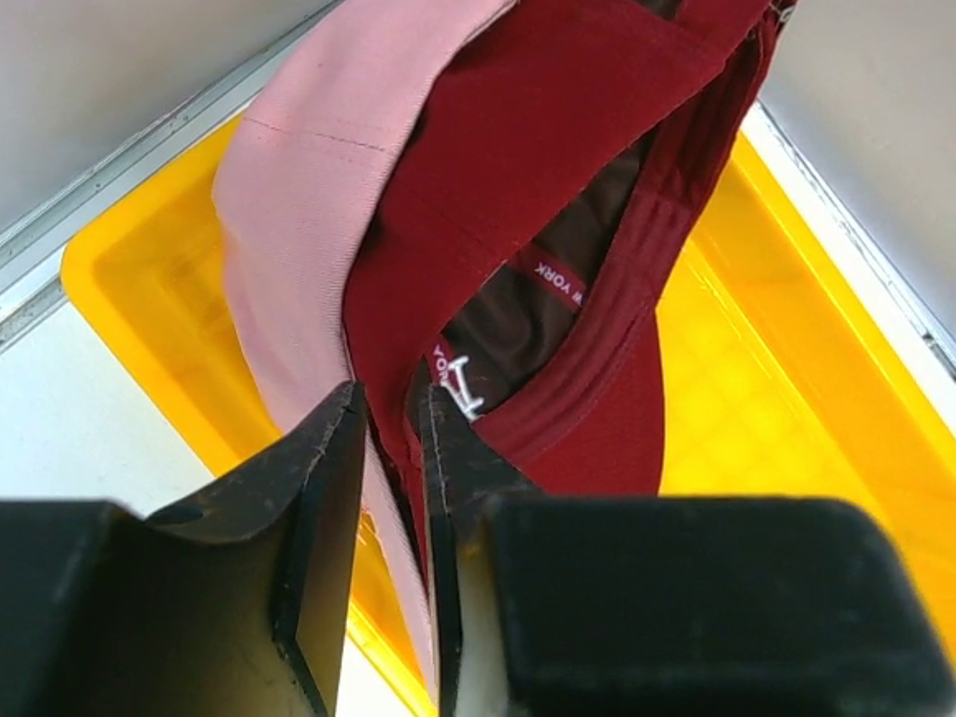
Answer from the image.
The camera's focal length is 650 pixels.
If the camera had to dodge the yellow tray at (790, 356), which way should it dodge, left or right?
left
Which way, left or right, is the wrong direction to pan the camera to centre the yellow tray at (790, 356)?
left
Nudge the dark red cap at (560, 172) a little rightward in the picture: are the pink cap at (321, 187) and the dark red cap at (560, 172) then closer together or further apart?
further apart
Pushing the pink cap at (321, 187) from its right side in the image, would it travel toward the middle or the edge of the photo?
the edge
